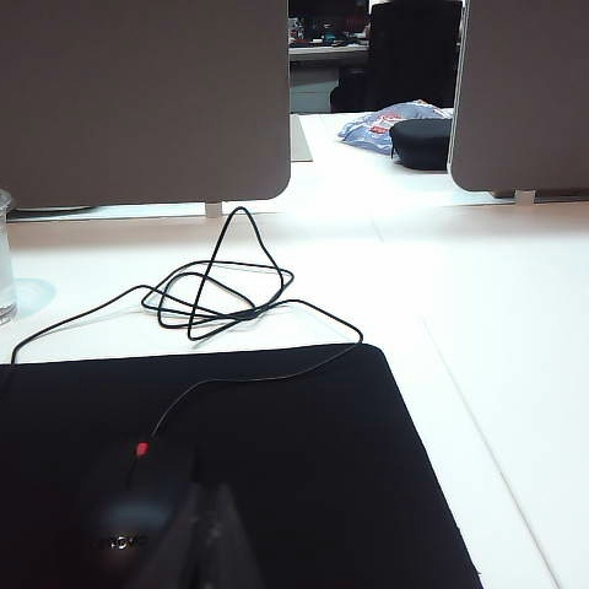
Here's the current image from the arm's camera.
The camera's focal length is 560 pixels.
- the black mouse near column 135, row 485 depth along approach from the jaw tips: 12 centimetres
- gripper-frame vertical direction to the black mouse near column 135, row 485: down
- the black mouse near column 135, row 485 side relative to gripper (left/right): left
